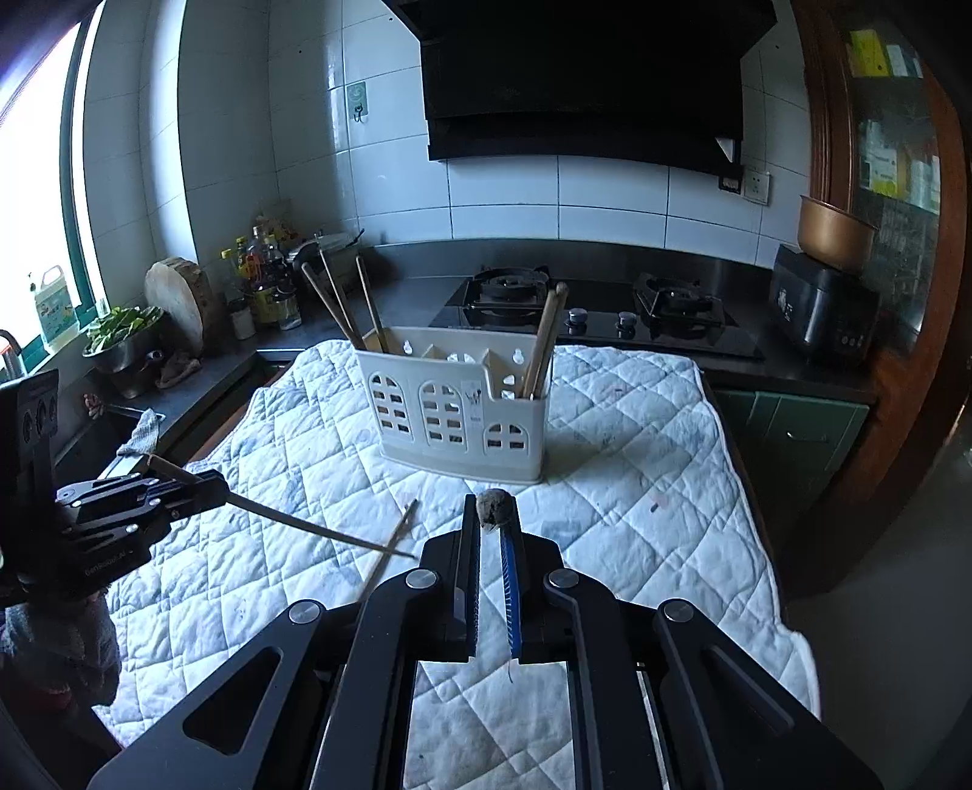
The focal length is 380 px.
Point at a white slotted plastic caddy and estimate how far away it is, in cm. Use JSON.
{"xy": [447, 412], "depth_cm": 36.2}
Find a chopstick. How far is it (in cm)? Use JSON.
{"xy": [376, 322], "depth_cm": 39.0}
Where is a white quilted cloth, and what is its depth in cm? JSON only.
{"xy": [643, 505], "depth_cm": 35.5}
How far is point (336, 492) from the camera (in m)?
0.394
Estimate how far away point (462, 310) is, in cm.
86.3
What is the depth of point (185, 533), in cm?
33.6
